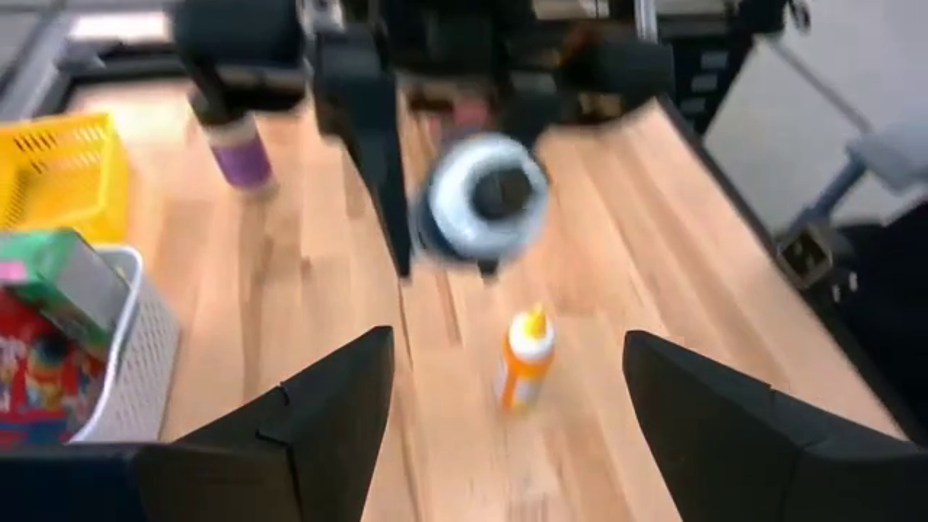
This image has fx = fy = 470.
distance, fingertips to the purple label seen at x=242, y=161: 41.4 centimeters.
